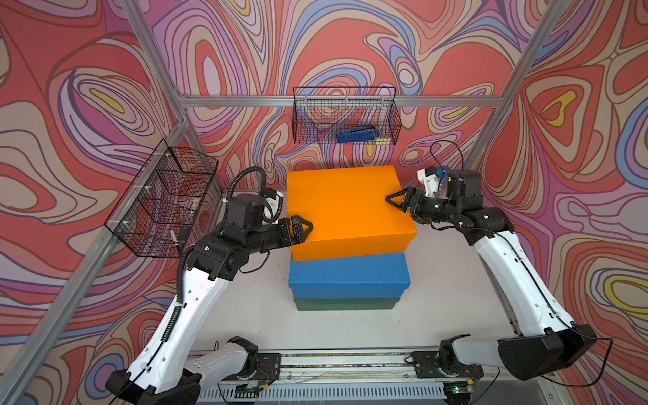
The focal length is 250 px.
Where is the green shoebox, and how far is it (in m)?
(302, 303), 0.803 m
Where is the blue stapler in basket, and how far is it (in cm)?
(371, 133), 87.9 cm
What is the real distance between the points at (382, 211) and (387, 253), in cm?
13.2
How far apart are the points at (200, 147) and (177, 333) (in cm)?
86.5
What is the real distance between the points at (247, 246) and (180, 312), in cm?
14.8
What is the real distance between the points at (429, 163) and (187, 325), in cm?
111.8
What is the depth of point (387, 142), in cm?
85.8
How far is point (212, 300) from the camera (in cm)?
42.1
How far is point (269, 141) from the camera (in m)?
1.06
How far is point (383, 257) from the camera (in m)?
0.73
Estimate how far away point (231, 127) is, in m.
1.01
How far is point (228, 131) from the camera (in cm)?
102.4
